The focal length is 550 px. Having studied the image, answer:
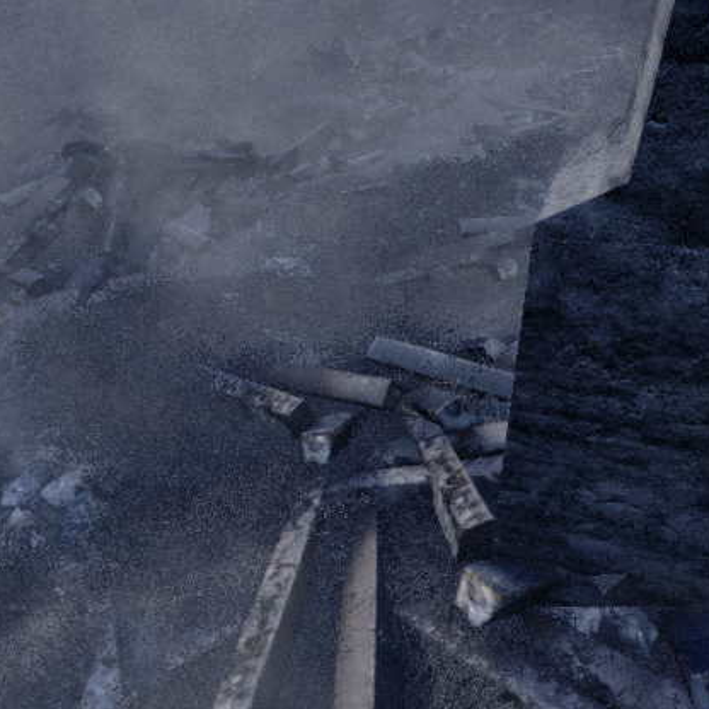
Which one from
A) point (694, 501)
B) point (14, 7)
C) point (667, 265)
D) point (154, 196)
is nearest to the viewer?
point (667, 265)

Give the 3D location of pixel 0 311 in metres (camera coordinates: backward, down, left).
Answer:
(-5.50, -0.42, 3.58)

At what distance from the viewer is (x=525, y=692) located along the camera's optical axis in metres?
2.27

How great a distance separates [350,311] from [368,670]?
299 centimetres

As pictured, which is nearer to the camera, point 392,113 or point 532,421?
point 532,421

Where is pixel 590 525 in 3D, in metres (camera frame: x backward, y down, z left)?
(-2.23, 0.71, -0.97)

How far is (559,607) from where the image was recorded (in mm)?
2667

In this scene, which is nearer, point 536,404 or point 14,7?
point 536,404

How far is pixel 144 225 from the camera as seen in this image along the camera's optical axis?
680cm

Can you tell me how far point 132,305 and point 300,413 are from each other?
7.71ft

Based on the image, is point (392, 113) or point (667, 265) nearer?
point (667, 265)

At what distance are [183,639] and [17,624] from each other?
94 centimetres

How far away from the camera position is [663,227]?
1.47 m

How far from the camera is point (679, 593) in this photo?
2291 millimetres

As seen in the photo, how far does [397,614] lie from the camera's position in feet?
8.76

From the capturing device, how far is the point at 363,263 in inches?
216

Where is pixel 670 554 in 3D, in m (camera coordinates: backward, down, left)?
(-2.16, 0.81, -1.26)

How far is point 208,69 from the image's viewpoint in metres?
13.3

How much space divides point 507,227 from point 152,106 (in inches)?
289

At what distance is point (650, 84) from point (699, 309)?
2.01 feet

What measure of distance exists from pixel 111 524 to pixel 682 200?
11.1 feet

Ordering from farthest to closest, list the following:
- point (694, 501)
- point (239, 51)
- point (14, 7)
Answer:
1. point (239, 51)
2. point (14, 7)
3. point (694, 501)

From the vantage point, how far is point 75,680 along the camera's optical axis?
8.79 feet
